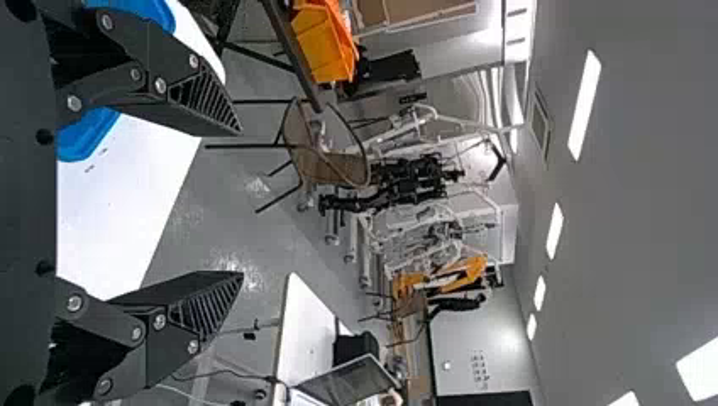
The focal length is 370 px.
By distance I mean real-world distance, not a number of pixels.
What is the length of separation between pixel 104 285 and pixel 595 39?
160.24 inches

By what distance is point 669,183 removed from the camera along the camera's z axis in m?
2.585

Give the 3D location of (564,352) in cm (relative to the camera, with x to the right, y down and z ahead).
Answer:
(332.7, 252.5, 607.2)

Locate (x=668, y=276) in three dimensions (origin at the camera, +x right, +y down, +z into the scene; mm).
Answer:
(2318, 577, 2787)

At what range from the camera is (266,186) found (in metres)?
2.609

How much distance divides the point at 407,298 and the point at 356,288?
0.714 m

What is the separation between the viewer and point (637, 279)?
3.276 metres

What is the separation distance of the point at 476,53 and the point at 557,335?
4920 mm

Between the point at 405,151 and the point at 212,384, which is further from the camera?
the point at 405,151

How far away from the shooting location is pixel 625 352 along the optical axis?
3.770 metres

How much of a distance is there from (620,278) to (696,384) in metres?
1.196

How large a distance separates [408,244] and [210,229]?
3.610 metres

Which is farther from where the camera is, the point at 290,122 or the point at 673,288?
the point at 673,288

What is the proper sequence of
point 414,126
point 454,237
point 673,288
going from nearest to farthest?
point 673,288, point 414,126, point 454,237

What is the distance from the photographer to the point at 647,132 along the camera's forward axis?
108.13 inches

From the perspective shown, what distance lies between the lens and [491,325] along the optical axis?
9221 millimetres

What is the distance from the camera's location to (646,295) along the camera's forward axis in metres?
3.162

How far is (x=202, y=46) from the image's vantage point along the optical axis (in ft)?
2.475

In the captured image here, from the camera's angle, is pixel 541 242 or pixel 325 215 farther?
pixel 541 242

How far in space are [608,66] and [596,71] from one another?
13.6cm

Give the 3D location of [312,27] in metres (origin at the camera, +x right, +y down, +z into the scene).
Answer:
(-0.195, -0.647, 1.363)

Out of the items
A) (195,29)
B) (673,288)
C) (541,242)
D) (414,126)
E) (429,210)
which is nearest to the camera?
(195,29)

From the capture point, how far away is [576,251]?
4.695 metres
